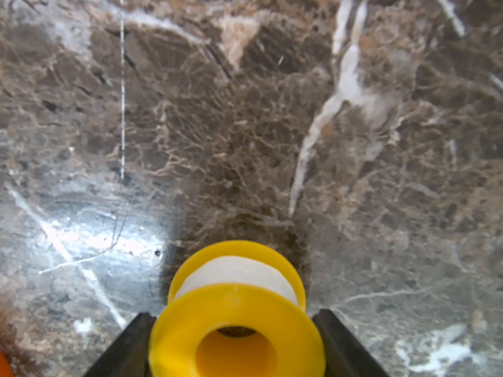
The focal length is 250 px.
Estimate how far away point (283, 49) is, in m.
0.083
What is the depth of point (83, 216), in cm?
9.8
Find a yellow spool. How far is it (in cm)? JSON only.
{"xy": [263, 368], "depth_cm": 8.9}
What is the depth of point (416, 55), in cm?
8.3
